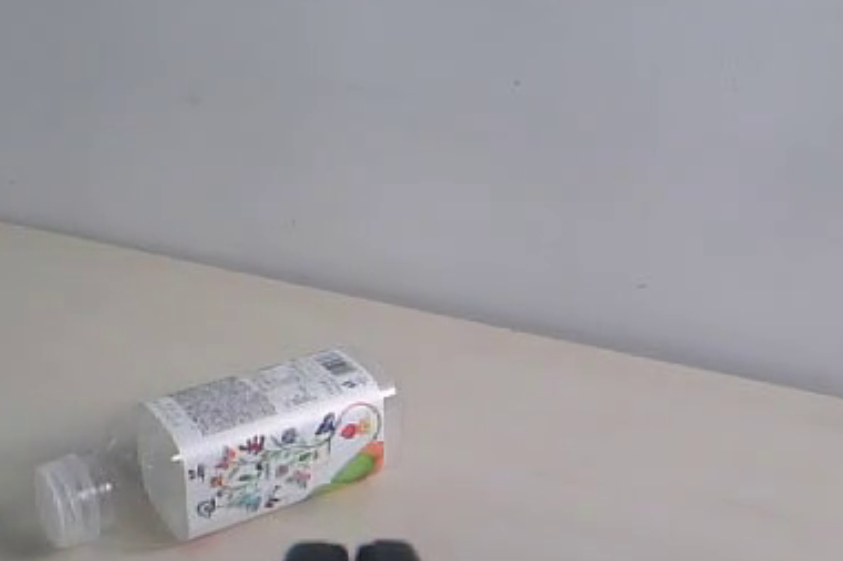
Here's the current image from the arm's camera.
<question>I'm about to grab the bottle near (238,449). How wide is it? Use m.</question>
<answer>0.070 m</answer>
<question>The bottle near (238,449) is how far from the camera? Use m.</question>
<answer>0.517 m</answer>
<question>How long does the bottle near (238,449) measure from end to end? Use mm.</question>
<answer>185 mm</answer>
